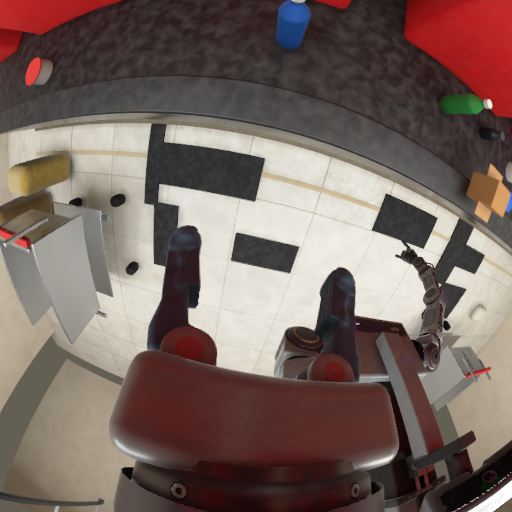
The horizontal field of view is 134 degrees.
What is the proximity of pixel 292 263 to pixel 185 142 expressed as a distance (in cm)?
134.1

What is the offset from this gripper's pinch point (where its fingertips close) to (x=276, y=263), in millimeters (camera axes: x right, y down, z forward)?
(174, 62, 1786)

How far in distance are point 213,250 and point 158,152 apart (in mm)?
960

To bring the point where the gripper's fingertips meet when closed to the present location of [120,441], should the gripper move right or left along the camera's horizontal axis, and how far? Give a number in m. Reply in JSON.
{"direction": "left", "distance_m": 0.031}

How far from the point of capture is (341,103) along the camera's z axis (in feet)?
1.83

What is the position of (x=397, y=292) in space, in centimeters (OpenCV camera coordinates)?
(155.1, 40.0, 203.3)

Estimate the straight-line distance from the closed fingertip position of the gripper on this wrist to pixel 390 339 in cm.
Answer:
47.7

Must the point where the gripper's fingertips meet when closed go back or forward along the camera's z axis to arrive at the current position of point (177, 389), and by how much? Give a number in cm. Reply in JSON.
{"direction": "back", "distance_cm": 8.6}

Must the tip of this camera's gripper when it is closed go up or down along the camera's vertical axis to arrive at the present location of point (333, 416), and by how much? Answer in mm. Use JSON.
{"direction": "down", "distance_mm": 34}

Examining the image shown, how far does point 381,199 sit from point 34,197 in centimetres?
343.0

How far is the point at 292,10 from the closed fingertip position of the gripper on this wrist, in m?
0.60

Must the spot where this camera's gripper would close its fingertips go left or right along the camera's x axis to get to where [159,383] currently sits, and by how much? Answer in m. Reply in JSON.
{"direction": "left", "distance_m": 0.025}

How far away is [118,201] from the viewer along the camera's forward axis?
156.4cm

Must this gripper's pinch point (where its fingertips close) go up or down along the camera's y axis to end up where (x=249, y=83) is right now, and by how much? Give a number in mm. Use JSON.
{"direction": "up", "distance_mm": 517}

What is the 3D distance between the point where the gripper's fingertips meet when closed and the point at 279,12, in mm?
628

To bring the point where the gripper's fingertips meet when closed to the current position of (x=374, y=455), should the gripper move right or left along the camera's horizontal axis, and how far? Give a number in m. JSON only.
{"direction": "right", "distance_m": 0.023}

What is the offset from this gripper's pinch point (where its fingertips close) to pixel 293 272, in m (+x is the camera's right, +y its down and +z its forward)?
(0.335, 0.147, 1.844)

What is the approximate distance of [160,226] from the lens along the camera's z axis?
178.5 centimetres

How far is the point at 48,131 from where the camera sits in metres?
1.30

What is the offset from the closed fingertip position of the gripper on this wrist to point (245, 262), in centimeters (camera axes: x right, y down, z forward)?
(-9.7, 5.4, 179.7)
